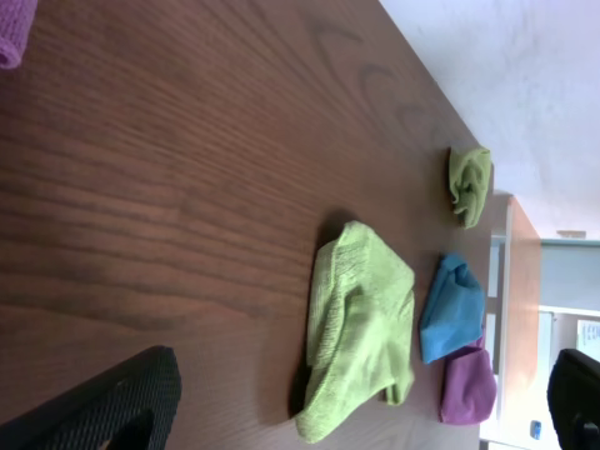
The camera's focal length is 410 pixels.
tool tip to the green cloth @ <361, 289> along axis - 259 mm
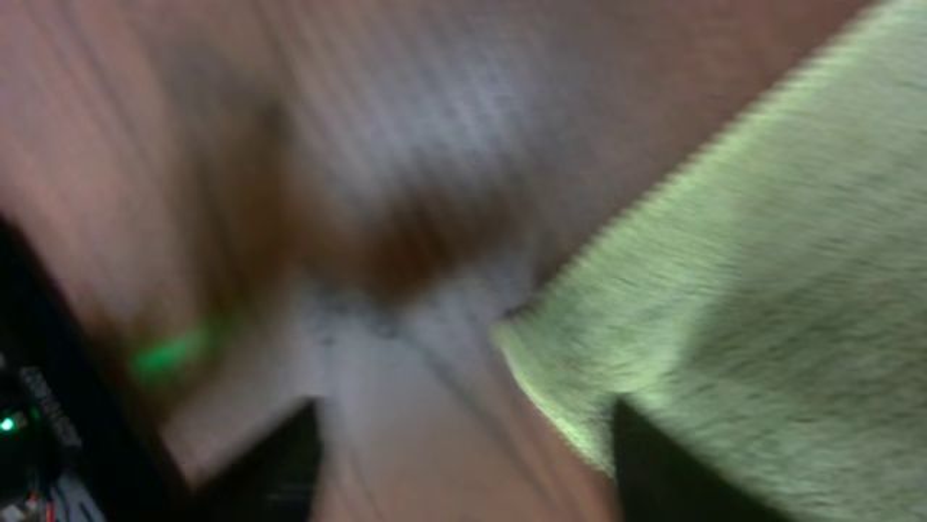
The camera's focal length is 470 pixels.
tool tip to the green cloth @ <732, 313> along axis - 15 mm
